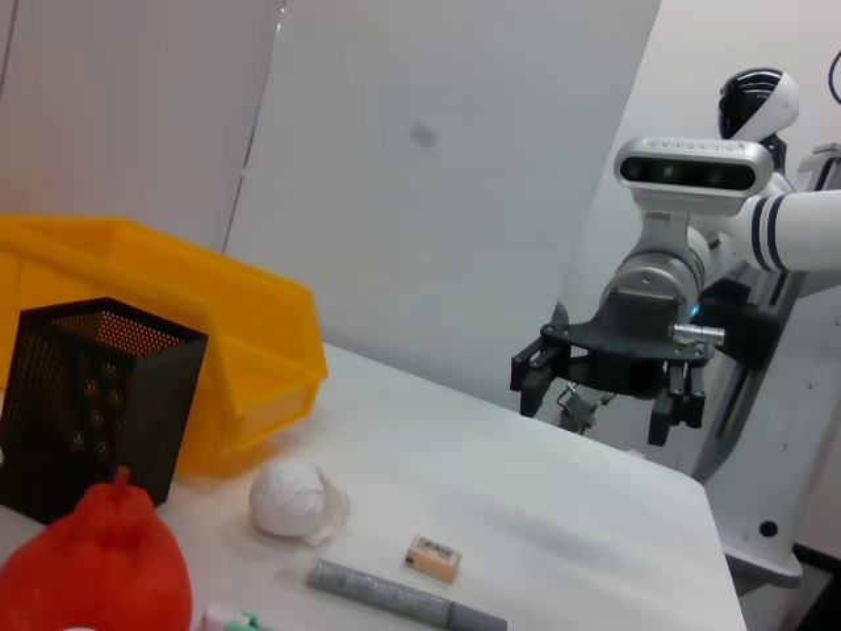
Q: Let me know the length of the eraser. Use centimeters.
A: 3
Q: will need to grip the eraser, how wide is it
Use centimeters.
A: 2
